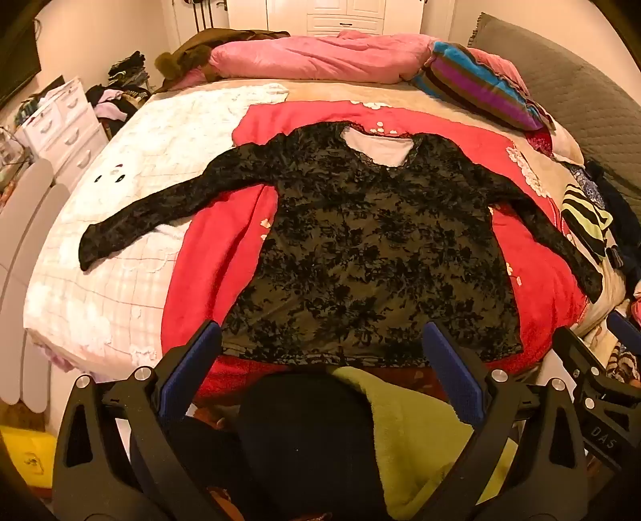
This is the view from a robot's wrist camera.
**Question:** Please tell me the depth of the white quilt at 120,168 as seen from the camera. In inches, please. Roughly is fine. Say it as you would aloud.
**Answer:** nineteen inches

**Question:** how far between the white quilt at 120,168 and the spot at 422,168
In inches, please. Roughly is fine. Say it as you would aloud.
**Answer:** thirty inches

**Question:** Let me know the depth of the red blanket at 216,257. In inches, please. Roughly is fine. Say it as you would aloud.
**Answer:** thirteen inches

